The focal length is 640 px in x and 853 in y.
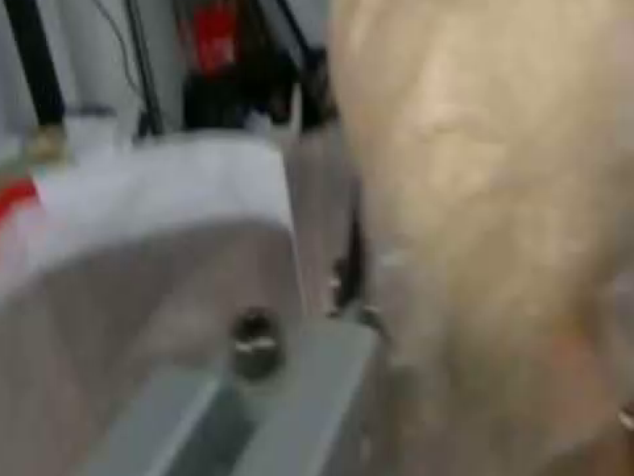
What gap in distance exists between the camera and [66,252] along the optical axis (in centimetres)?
26.2

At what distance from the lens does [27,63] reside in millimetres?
1352

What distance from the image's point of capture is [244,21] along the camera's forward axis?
2.692 m

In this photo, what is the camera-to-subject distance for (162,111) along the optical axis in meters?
2.102

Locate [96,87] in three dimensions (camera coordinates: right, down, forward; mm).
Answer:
(-564, -298, 1777)

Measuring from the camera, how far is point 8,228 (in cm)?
25.9

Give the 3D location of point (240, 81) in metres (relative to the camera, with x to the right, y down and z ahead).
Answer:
(-0.275, -0.439, 2.443)

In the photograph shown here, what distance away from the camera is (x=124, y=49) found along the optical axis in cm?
181.1

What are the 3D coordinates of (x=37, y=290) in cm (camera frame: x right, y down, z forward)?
(-9.9, 1.3, 25.6)

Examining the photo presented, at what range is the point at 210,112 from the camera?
225.5 centimetres

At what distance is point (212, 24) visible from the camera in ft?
8.450

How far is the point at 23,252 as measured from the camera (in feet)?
0.843
